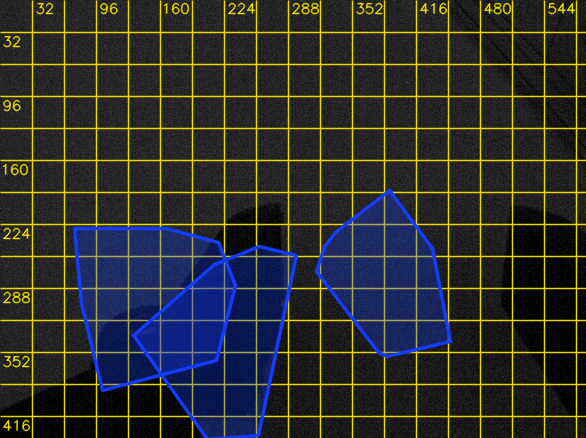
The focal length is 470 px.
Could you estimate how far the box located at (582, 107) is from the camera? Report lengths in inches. 5.5 inches
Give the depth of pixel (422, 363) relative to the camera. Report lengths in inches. 4.2 inches
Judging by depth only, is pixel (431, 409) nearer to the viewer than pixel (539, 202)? Yes
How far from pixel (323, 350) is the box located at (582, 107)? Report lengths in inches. 4.5 inches
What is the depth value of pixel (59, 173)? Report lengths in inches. 6.0 inches
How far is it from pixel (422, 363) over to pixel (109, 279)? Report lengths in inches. 3.3 inches
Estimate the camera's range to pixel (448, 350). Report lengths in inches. 4.2 inches
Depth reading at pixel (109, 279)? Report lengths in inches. 5.1 inches
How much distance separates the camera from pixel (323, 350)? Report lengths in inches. 4.4 inches
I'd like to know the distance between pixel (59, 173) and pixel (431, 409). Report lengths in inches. 5.0 inches
